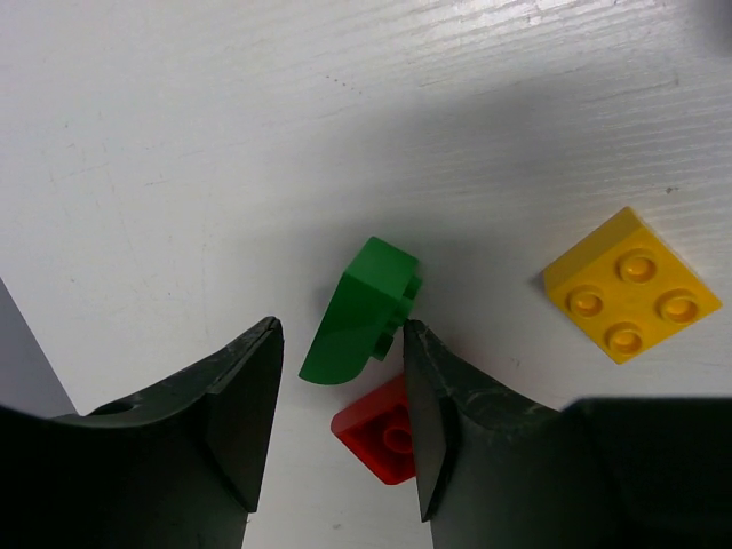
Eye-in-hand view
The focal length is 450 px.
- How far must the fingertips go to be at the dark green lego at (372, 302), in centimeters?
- about 1.6 centimeters
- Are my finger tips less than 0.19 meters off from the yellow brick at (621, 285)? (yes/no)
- yes
